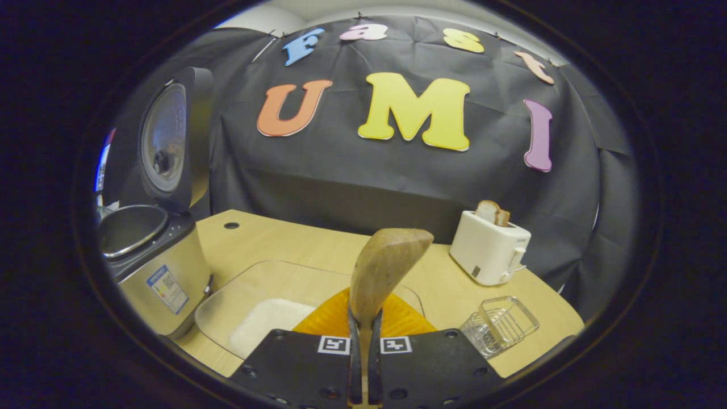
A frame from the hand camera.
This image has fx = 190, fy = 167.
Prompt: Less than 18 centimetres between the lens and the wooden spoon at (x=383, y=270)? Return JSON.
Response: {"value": true}

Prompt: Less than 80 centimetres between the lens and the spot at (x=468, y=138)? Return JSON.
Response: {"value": true}

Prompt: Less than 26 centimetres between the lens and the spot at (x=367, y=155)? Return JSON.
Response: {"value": false}

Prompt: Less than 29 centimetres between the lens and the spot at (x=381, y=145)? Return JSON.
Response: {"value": false}

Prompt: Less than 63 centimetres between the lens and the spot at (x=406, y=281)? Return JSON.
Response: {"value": true}

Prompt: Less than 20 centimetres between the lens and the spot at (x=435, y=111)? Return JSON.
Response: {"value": false}

